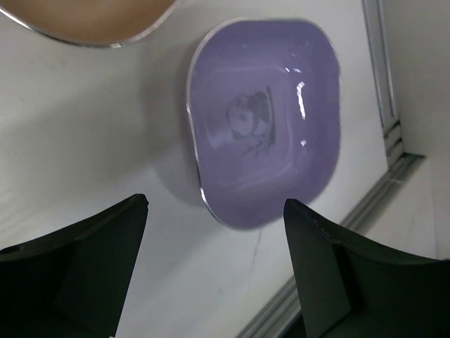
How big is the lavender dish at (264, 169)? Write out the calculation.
Actual size ≈ 14.6 cm
Edges: (262, 20), (265, 224)
Size in pixels = sqrt((265 - 262)^2 + (224 - 20)^2) = 204 px
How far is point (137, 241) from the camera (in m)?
0.135
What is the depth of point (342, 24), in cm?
27.2
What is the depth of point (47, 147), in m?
0.152
